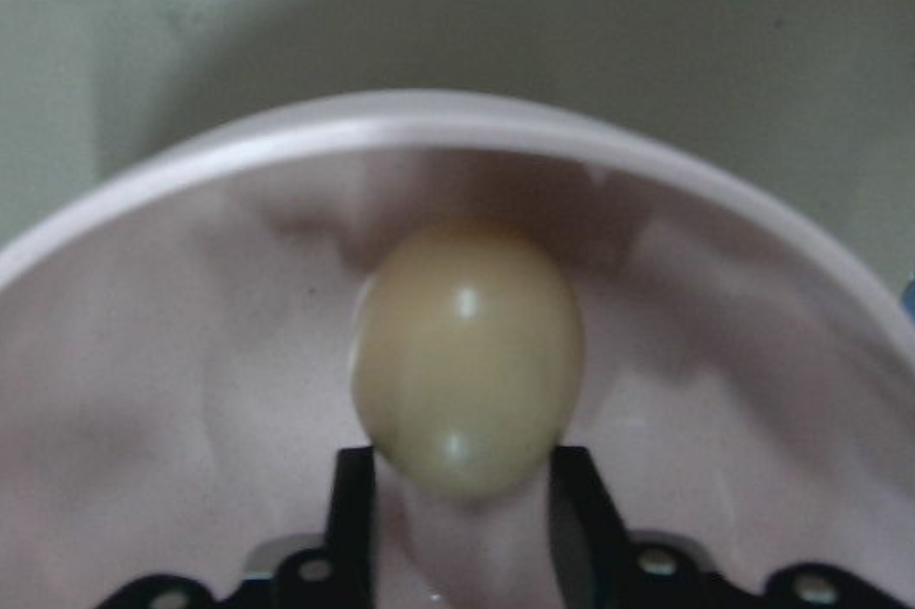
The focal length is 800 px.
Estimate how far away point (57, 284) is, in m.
0.12
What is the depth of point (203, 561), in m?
0.17
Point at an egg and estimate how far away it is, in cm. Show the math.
Pixel: (469, 352)
Edge pixels: (452, 495), (484, 223)
Span in the image = √((484 - 452)² + (495 - 223)²) = 274 px
Real span ≈ 5.0 cm
Depth = focal length · real span / span in the image = 800 · 5.0 / 274 = 14.6 cm
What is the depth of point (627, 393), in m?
0.16
